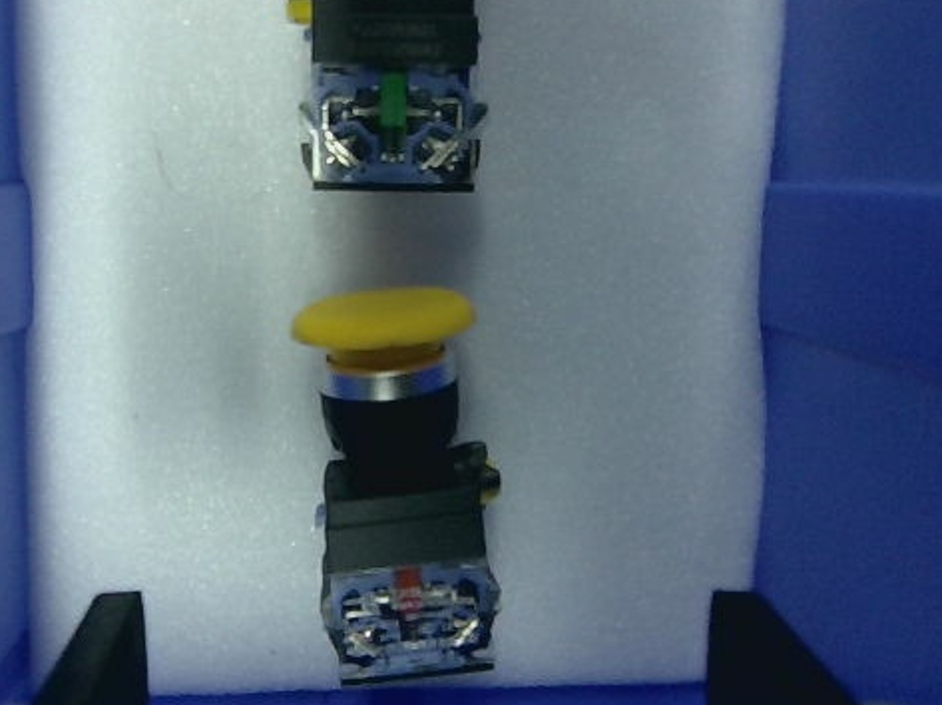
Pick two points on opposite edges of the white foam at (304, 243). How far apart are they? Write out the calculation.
True size ≈ 16.6 cm
Endpoints: (36, 243), (757, 243)
Apparent size = 757 - 36 = 721 px
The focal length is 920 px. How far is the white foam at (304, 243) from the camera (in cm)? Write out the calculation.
Depth = focal length · true size / apparent size = 920 · 16.6 / 721 = 21.2 cm
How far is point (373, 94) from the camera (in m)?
0.181
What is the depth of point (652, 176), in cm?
21.2
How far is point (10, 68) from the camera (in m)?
0.206
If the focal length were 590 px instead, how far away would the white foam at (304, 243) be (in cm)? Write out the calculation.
Depth = focal length · true size / apparent size = 590 · 16.6 / 721 = 13.6 cm
